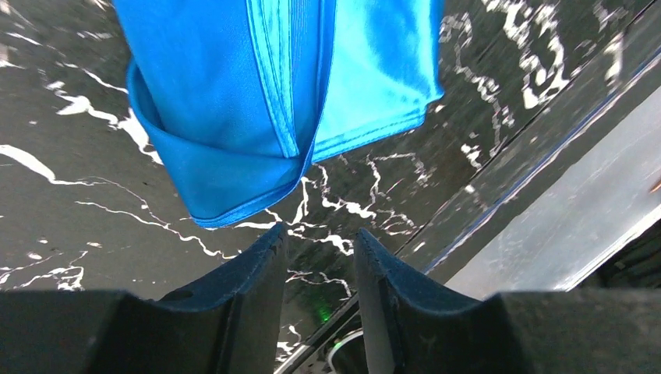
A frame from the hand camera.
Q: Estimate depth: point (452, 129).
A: ~26 cm.
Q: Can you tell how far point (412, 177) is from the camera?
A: ~28 cm.
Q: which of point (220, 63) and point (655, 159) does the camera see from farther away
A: Point (655, 159).
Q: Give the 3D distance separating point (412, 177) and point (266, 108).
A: ~15 cm.
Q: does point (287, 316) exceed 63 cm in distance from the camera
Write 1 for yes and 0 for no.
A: 0
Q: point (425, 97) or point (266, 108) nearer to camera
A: Point (266, 108).
